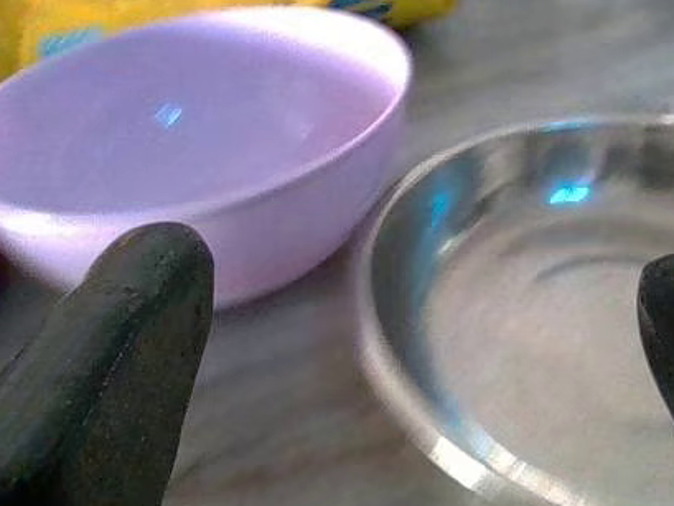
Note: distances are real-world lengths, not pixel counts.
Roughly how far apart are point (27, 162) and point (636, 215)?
19.5cm

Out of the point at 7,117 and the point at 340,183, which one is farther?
the point at 7,117

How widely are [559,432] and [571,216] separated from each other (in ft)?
0.260

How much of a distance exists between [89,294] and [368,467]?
0.111 m

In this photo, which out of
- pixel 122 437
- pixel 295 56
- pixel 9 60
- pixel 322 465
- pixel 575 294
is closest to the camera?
pixel 122 437

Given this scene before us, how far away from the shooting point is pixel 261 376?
0.198 metres

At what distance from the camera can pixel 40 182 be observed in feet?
0.702

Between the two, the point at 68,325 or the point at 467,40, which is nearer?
the point at 68,325

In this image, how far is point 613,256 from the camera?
8.15 inches

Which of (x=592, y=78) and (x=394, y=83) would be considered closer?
(x=394, y=83)

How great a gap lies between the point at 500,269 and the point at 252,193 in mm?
86

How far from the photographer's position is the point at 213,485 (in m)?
0.174

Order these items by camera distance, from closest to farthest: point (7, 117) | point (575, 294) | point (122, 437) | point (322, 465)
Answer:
point (122, 437) < point (322, 465) < point (575, 294) < point (7, 117)

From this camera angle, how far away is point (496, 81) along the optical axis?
0.324m

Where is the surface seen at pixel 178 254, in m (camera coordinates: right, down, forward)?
(-0.020, 0.000, 0.089)

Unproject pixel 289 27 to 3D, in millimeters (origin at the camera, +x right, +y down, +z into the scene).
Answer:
(-18, -87, 255)

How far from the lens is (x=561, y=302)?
19.9cm

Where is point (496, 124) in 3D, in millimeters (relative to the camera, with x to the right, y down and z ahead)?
(71, -57, 292)

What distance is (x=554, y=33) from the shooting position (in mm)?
364

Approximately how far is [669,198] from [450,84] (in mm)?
146

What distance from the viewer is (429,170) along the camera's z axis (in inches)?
8.41

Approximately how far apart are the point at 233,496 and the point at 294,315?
6.0cm

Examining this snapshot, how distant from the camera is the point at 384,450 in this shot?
173mm
